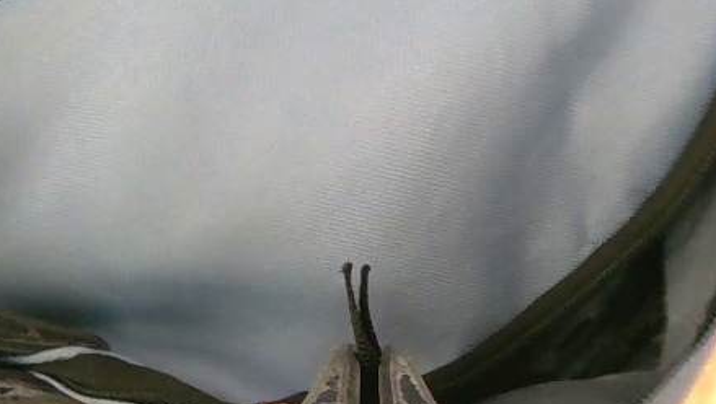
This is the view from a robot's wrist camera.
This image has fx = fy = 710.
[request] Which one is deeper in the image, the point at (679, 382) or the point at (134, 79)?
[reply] The point at (134, 79).
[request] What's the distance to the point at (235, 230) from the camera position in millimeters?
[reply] 191 mm.
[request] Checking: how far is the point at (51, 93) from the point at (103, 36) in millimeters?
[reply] 22 mm.
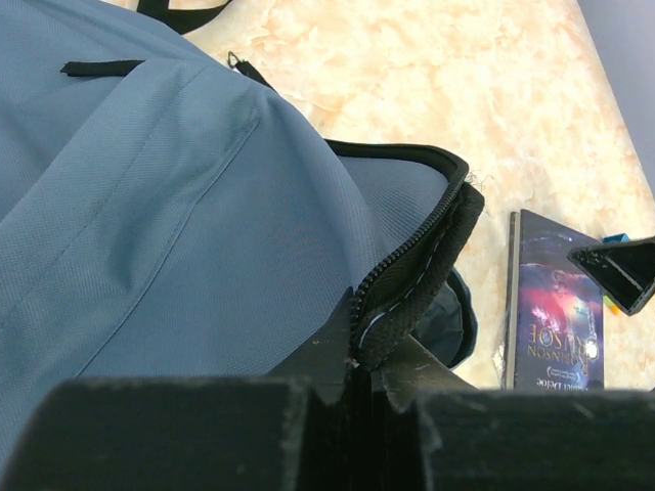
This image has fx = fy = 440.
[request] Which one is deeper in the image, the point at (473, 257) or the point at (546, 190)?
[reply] The point at (546, 190).
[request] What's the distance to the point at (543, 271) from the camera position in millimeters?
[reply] 501 mm.
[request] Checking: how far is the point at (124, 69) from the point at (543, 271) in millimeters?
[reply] 463 mm.
